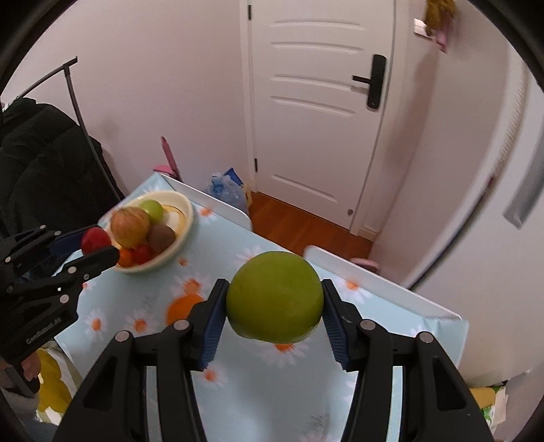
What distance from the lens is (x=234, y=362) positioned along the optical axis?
215 millimetres

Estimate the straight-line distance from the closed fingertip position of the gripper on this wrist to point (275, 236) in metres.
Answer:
1.19

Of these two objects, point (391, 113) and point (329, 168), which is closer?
point (391, 113)

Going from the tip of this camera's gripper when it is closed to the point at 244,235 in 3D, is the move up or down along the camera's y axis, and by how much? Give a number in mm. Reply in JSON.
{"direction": "up", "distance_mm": 31}

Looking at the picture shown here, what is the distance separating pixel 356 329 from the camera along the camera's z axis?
74 millimetres

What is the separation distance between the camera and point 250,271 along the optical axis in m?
0.10

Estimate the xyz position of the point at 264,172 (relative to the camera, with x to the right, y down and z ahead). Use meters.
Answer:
(-0.060, -0.421, 1.450)

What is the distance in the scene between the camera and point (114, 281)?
28.2 cm

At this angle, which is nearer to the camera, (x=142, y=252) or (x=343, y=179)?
(x=142, y=252)

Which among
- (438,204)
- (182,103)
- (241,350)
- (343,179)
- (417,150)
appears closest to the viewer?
(241,350)

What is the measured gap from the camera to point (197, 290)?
11.13 inches

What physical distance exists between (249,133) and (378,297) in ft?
4.19

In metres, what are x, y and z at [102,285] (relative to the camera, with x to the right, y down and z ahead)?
(-0.306, 0.096, 0.274)

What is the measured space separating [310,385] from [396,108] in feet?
3.36

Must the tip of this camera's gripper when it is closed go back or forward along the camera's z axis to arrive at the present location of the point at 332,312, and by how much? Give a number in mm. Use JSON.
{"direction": "back", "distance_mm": 41}

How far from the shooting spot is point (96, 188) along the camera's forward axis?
1.591 ft

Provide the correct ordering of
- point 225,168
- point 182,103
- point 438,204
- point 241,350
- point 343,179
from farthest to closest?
point 225,168 → point 343,179 → point 182,103 → point 438,204 → point 241,350

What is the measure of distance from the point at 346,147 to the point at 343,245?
60.7cm

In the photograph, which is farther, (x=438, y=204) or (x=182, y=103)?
(x=182, y=103)

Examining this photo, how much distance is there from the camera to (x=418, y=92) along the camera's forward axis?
579 millimetres

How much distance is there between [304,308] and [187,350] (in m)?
0.05

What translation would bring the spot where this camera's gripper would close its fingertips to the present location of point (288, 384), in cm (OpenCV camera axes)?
(1.7, 14.2, 6.8)

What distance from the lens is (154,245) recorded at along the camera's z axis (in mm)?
296

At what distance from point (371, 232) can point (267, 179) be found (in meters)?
0.81

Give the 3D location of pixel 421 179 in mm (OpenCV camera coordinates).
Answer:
(429, -151, 475)

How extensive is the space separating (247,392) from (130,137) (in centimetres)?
93.4

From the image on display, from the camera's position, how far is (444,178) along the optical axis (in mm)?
272
